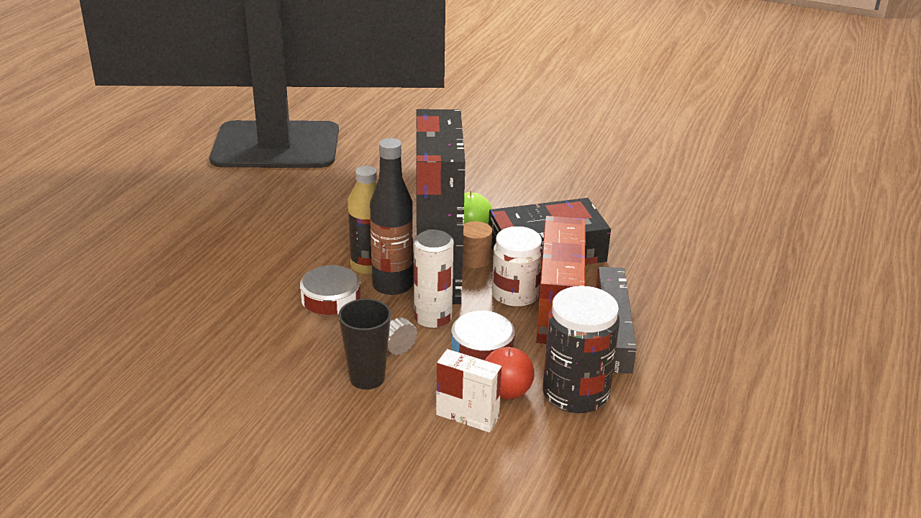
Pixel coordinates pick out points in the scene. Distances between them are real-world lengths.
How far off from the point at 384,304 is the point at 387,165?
0.209 m

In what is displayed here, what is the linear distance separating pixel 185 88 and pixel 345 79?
0.442 meters

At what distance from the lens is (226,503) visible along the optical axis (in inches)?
45.94

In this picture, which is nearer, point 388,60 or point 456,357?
point 456,357

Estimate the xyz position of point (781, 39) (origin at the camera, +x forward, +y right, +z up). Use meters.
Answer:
(2.383, 0.735, 0.504)

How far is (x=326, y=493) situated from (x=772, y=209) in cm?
94.0

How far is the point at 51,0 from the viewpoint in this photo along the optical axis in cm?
249.1

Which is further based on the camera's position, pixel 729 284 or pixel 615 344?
pixel 729 284

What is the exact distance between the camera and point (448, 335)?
143.2cm

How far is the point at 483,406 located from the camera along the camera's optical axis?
1.253m

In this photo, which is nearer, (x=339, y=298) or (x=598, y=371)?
(x=598, y=371)

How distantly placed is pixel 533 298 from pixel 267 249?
0.425m

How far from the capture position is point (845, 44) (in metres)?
2.365

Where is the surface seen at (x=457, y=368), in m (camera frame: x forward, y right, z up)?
(1.241, -0.004, -0.131)

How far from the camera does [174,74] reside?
1804mm

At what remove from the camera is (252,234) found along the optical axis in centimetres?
163.9

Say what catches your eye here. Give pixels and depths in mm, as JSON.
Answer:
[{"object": "monitor", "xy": [268, 60], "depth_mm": 1767}, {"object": "cup", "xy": [366, 341], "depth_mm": 1281}]

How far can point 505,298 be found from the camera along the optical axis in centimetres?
148.1
